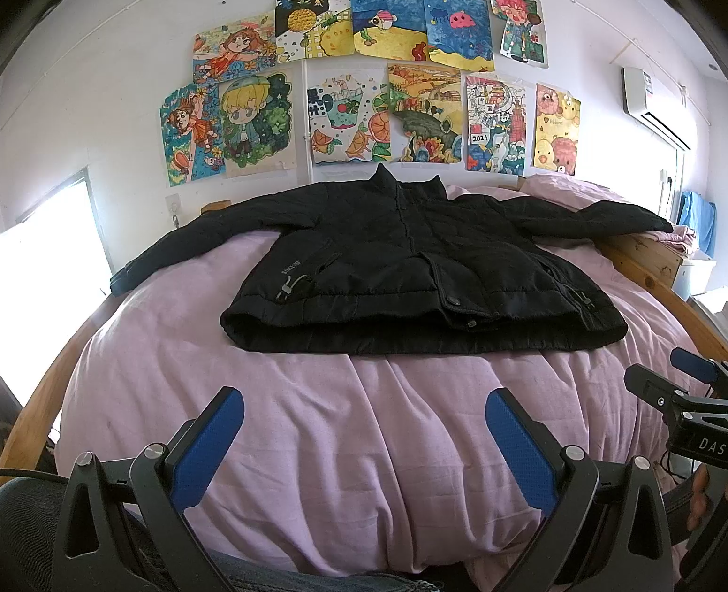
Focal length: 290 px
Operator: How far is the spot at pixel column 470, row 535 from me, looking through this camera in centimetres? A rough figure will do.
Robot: 14 cm.
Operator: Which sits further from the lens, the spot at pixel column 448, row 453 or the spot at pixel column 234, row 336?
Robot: The spot at pixel column 234, row 336 is further away.
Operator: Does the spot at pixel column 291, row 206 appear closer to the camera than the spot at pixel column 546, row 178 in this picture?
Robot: yep
